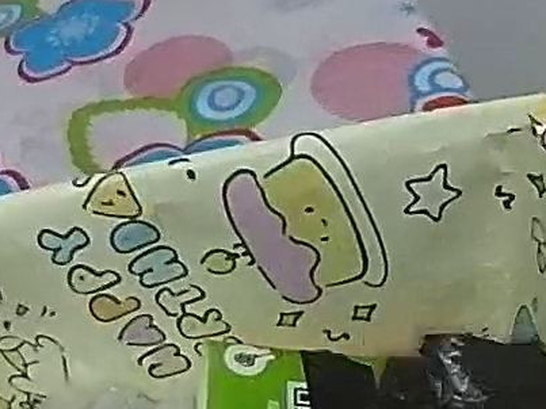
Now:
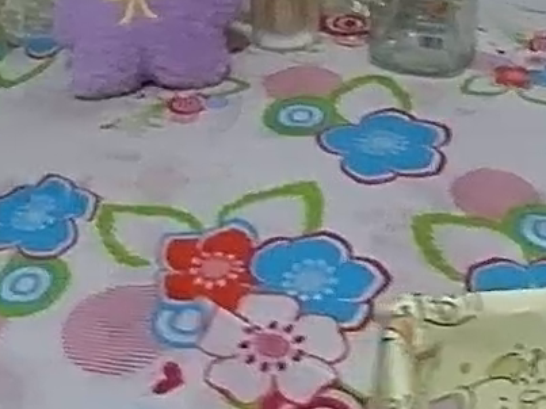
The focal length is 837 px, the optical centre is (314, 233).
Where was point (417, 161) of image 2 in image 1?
[100, 44]
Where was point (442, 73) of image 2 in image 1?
out of view
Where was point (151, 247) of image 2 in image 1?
out of view
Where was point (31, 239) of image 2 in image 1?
out of view
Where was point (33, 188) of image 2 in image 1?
out of view
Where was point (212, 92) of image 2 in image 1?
out of view
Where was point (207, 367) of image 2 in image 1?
out of view
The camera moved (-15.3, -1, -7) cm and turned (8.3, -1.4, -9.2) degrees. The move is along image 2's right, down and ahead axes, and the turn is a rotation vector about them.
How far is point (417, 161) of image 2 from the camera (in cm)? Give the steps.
Same point in image 1: (100, 44)
Lens distortion: too large to triangulate
Depth ≈ 50.9 cm
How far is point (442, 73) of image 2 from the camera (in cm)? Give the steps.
Same point in image 1: out of view, so can't triangulate
Depth ≈ 60.7 cm
